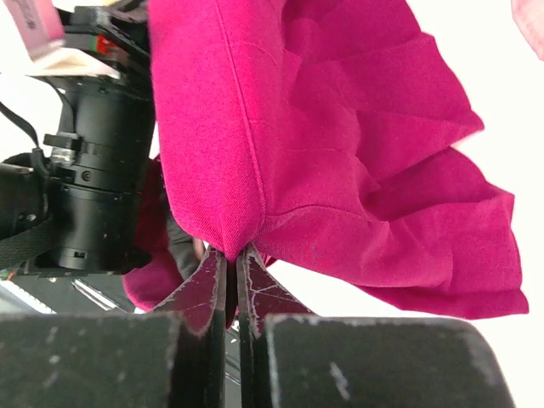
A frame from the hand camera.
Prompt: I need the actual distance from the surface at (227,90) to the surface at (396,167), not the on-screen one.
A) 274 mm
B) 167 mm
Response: A) 274 mm

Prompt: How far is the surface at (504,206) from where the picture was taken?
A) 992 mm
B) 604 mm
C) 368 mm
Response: C) 368 mm

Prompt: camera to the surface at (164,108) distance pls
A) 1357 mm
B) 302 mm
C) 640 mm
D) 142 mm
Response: D) 142 mm

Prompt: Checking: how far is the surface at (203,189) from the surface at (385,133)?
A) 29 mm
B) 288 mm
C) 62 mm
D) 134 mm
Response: B) 288 mm

